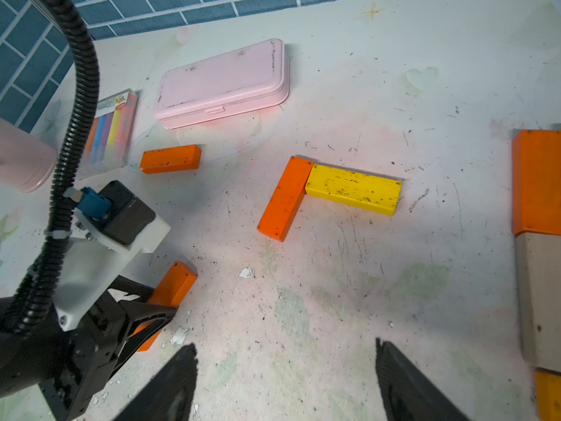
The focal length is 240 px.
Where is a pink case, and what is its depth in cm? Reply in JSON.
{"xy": [236, 82], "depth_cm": 31.7}
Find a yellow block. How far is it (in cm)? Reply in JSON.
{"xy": [355, 189], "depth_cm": 23.7}
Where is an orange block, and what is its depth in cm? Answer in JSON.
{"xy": [540, 165], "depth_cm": 19.8}
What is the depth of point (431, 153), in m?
0.242
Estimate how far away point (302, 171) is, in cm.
26.2
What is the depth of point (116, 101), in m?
0.402
